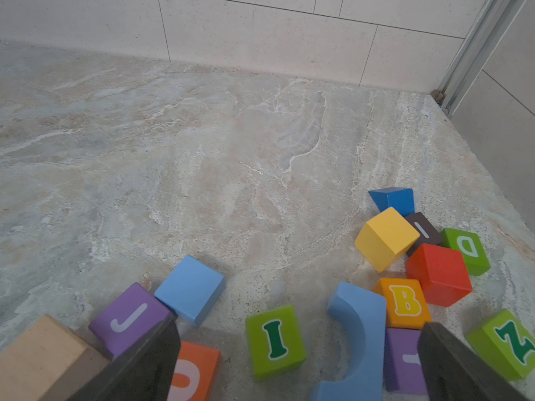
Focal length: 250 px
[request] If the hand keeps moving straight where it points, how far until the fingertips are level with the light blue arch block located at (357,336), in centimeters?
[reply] Around 3.4 centimeters.
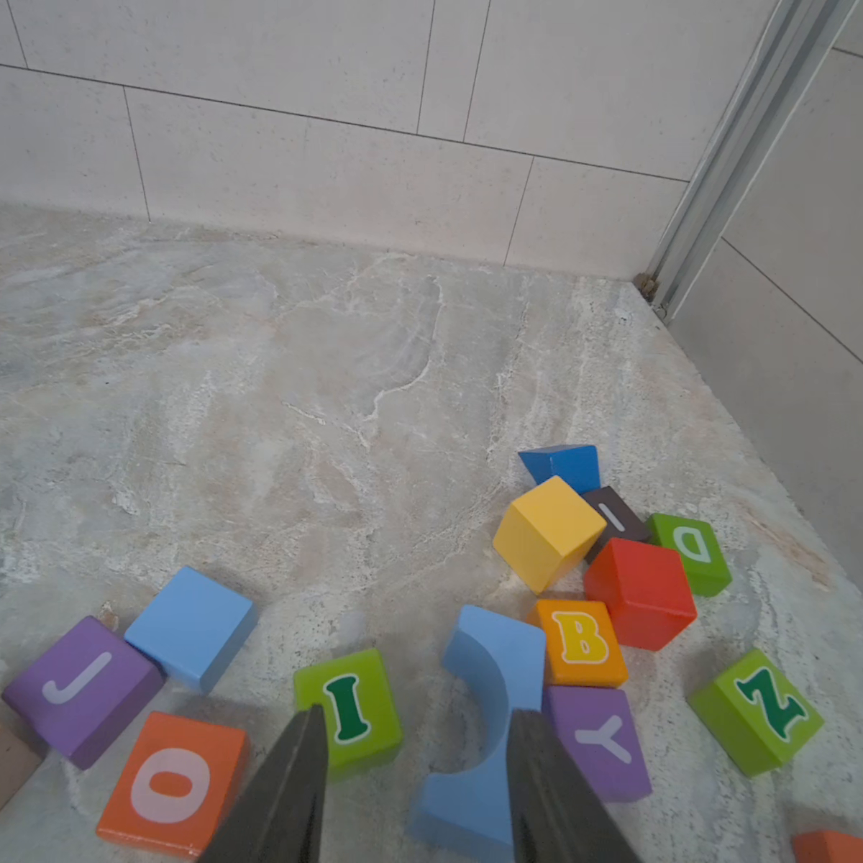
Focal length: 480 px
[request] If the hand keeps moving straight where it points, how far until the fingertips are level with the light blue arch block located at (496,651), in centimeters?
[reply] Around 5.2 centimeters.
